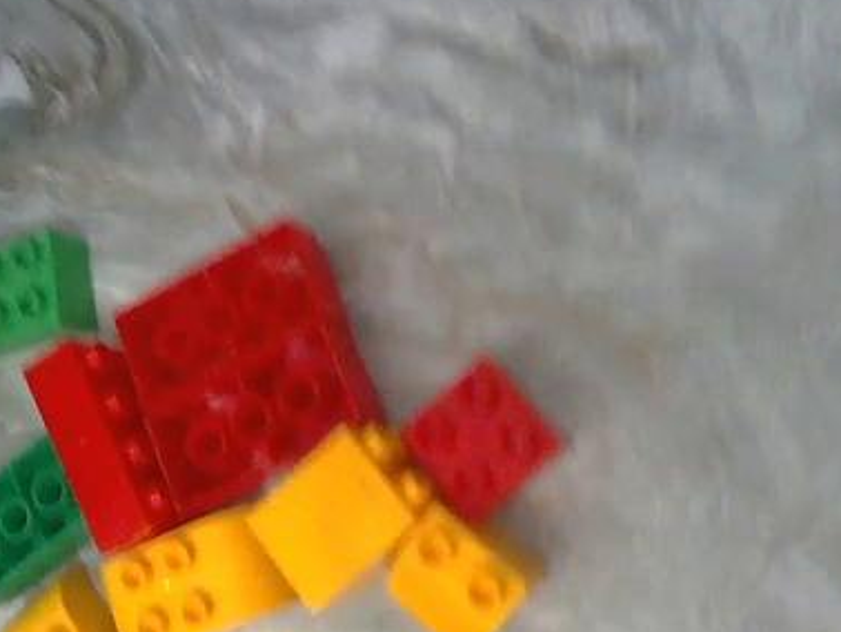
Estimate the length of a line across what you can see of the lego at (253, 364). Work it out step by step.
True span ≈ 6.7 cm
Edges: (141, 407), (351, 328)
Span in the image = √((351 − 141)² + (407 − 328)²) = 224 px
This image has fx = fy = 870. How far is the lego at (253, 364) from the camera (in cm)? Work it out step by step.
Depth = focal length × true span / span in the image = 870 × 6.7 / 224 = 26.0 cm
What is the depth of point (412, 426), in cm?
23.1
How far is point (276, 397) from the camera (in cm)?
24.4
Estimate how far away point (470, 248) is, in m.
0.249
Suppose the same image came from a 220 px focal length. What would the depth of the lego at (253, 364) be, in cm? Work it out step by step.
Depth = focal length × true span / span in the image = 220 × 6.7 / 224 = 6.6 cm
